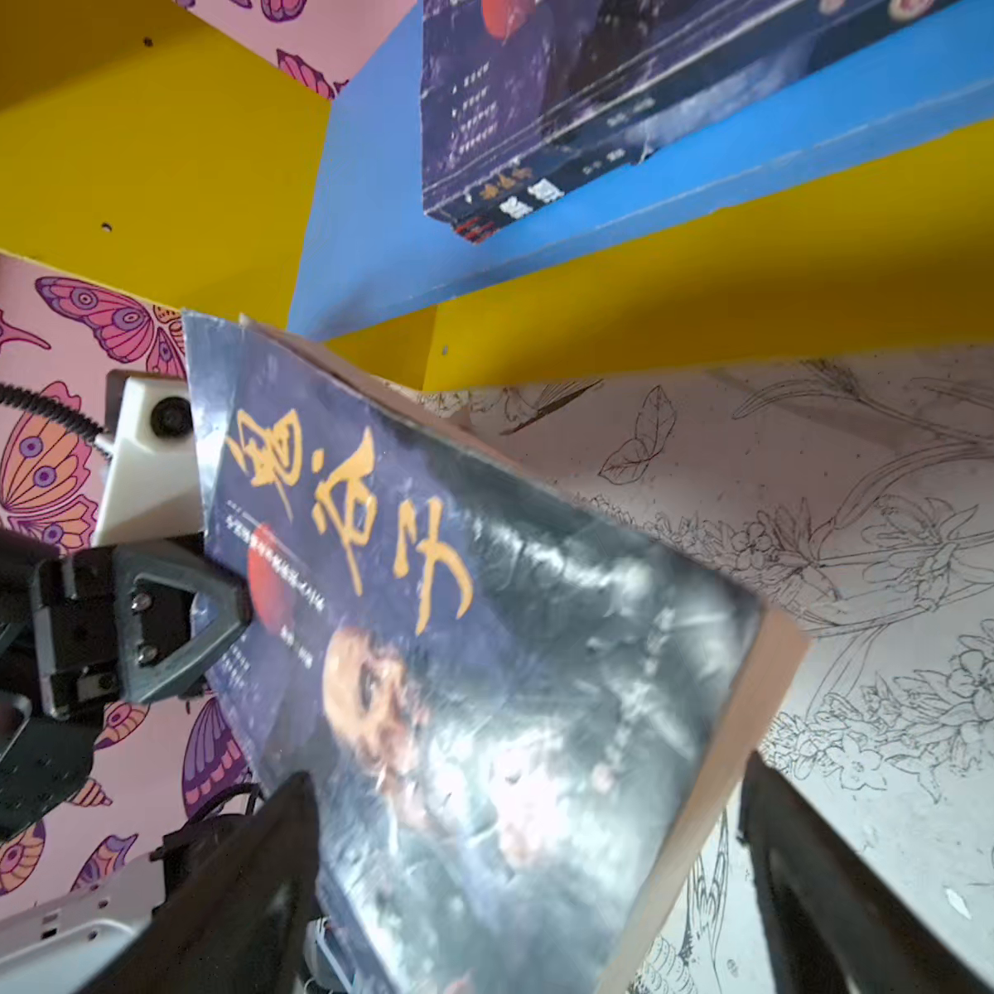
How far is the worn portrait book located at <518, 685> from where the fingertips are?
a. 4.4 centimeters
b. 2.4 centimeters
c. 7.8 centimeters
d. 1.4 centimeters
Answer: b
